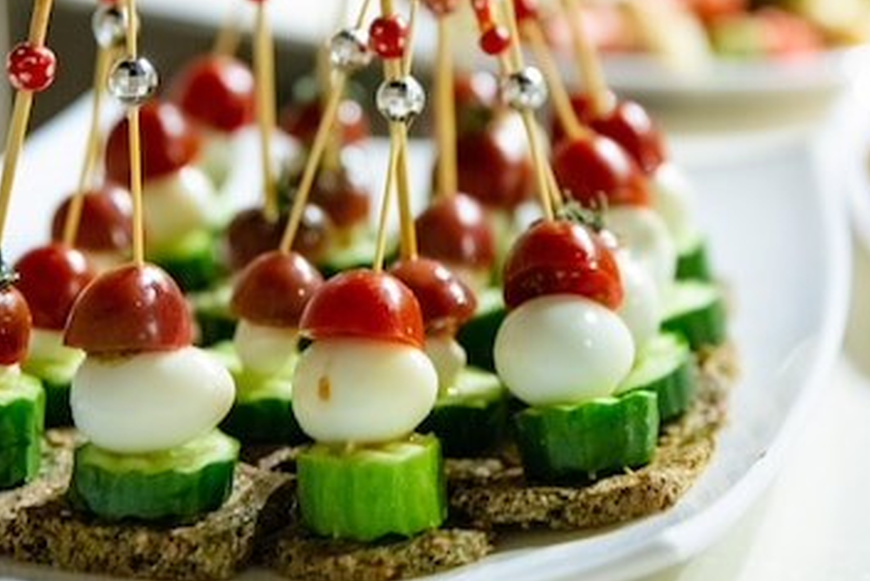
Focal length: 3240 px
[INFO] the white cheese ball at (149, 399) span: 30 mm
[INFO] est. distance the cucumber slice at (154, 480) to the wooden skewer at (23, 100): 75 mm
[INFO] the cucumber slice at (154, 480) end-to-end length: 30 mm
